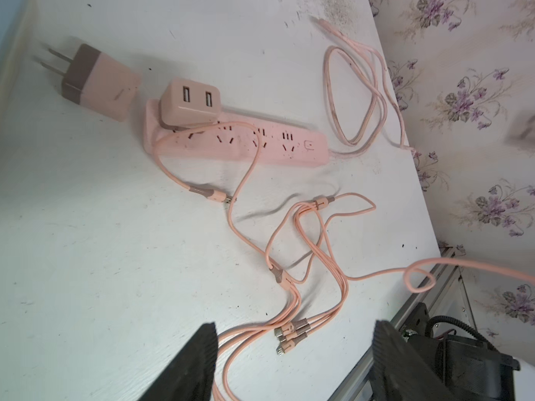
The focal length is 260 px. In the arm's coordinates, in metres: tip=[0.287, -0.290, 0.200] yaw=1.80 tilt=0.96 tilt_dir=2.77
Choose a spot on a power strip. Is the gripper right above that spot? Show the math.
Power strip: at (244, 142)
Where the gripper would land: (168, 293)
Offset right in the image ~ 0.053 m
Offset up in the image ~ 0.146 m
Image right, in the arm's axes = (cos(yaw), sin(yaw)) = (cos(1.80), sin(1.80)) = (-0.227, 0.974)
Image up, in the arm's axes = (-sin(yaw), cos(yaw)) = (-0.974, -0.227)
Move = offset right * image right + offset up * image up = 0.053 * (-0.227, 0.974) + 0.146 * (-0.974, -0.227) = (-0.154, 0.018) m
Target = tip + move = (0.287, -0.290) + (-0.154, 0.018) = (0.133, -0.272) m
Distance to move = sqrt((-0.154)**2 + 0.018**2) = 0.155 m
Lined up (within 0.02 m)? 0.155 >= 0.02, so no
